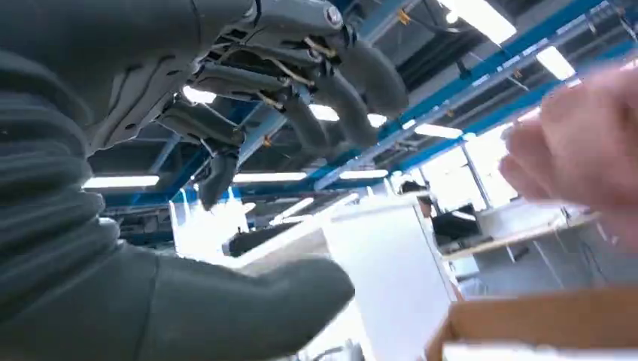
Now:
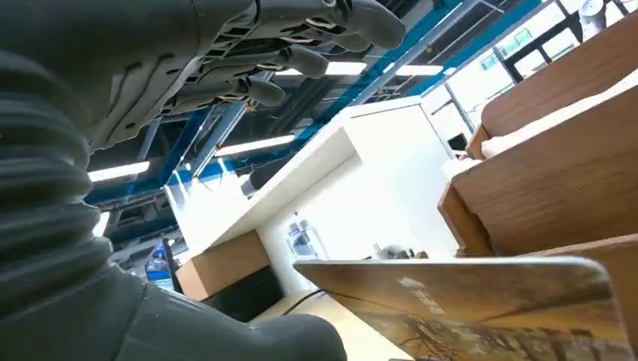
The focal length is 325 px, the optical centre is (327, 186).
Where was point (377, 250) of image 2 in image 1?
[349, 345]
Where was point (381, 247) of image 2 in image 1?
[353, 343]
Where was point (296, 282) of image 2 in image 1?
hidden
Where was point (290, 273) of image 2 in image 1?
hidden
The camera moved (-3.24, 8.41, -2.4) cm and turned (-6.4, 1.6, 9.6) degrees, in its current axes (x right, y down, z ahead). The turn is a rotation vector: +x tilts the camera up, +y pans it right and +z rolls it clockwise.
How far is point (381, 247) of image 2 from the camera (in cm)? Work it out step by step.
Match in image 1: (353, 343)
Lens distortion: small
With the camera's turn undone = (353, 343) rotated by (6.4, -1.6, -9.6) degrees = (365, 295)
Disparity in y = 295 - 247 = 48 px
Pixels from centre = 295 - 186 = 109 px
Depth = (focal length * move down - pixels from centre * move ahead) / disparity = (325 * 8.41 - 109 * (-2.4)) / 48 = (2733.25 - (-261.6)) / 48 = 2994.85 / 48 = 62.4 cm
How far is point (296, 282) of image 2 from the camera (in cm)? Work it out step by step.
Match in image 1: hidden, so can't triangulate
Depth by eye: about 88.7 cm
